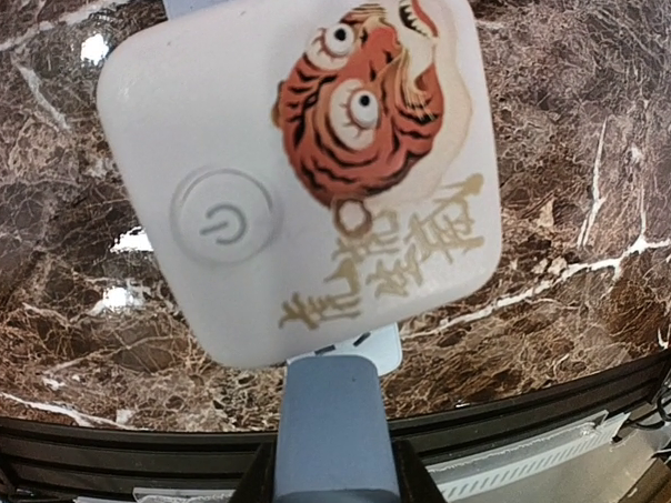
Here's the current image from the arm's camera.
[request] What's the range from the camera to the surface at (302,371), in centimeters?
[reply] 9.6 cm
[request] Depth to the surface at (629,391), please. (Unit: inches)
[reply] 11.3 in
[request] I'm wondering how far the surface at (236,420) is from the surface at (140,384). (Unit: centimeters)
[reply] 5.2 cm
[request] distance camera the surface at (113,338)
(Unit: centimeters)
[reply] 14.6 cm
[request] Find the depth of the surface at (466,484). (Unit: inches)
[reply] 10.3 in
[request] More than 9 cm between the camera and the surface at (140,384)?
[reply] Yes
